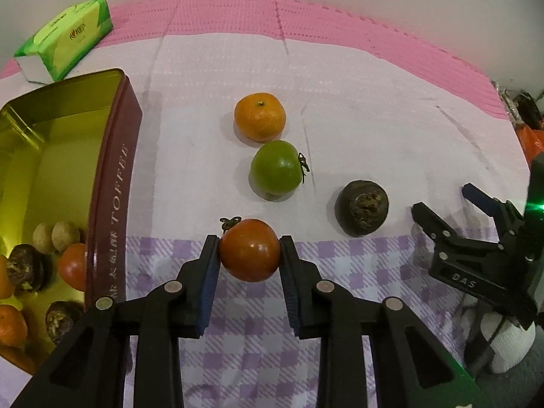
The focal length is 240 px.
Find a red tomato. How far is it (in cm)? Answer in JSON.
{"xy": [250, 250], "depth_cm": 10.2}
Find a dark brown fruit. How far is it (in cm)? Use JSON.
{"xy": [362, 207], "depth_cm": 15.3}
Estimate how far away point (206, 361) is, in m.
0.12
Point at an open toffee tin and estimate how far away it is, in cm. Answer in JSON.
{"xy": [114, 167], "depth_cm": 14.0}
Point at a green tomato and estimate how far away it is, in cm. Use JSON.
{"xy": [276, 167], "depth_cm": 15.2}
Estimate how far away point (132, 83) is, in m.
0.21
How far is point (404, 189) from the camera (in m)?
0.19
